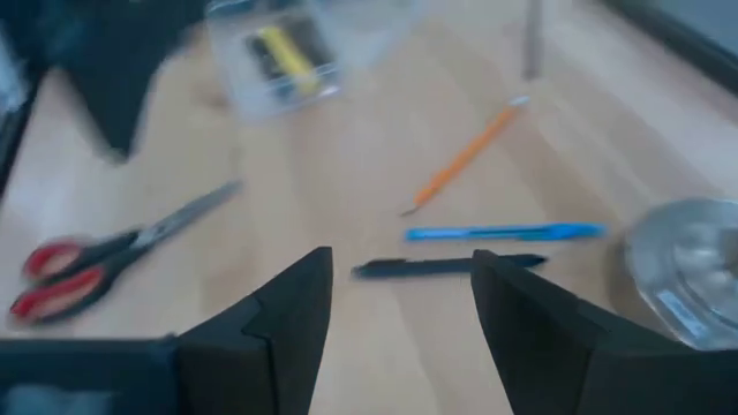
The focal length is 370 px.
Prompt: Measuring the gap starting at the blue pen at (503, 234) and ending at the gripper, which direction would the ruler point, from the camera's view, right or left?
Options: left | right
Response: left

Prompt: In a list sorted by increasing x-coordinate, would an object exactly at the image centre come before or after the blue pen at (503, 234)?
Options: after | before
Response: before

